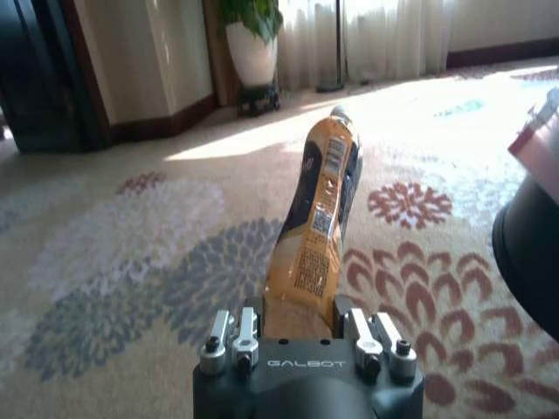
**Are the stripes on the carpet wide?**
It has a floral pattern, not stripes.

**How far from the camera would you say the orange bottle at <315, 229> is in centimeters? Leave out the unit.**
22

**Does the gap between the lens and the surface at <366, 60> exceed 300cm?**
Nope.

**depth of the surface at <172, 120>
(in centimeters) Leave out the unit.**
169

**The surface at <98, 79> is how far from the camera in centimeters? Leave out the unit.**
164

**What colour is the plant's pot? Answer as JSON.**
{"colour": "white"}

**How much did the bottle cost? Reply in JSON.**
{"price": null, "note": "can't tell from the photo"}

